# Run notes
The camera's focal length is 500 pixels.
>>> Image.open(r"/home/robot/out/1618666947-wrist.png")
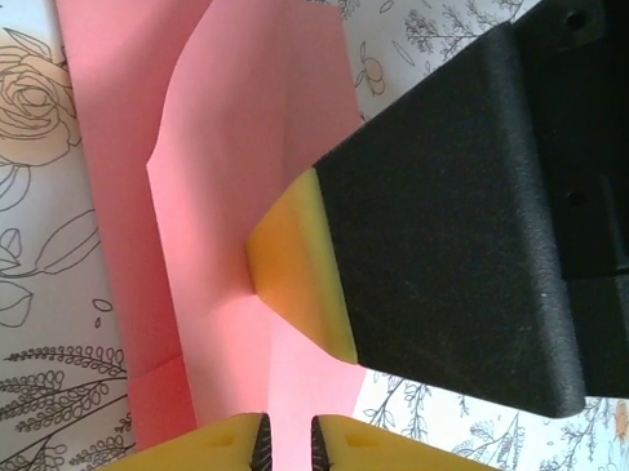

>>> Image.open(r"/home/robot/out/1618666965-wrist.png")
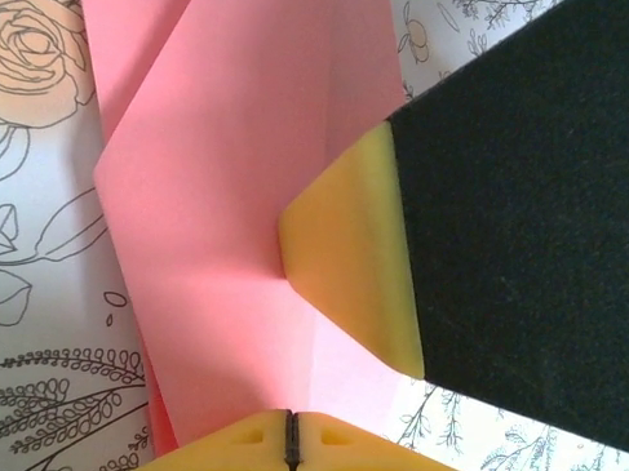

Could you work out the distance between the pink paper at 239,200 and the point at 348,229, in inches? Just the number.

1.3

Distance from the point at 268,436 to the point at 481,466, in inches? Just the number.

4.6

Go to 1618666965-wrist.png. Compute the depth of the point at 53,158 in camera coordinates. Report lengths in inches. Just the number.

3.4

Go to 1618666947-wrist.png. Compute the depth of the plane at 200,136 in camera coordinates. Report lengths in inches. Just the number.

4.9

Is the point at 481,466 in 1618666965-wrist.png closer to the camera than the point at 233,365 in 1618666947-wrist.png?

no

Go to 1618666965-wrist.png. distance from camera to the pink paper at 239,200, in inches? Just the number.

4.0

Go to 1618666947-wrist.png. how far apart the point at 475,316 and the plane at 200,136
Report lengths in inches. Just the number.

3.2

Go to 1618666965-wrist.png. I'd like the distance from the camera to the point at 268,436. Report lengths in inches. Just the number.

3.1

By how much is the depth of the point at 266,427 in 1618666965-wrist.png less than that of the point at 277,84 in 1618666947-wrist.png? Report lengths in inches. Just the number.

2.6

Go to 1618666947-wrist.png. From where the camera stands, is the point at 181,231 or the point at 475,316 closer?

point at 475,316

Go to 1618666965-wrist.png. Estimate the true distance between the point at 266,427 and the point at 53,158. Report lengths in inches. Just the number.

2.3

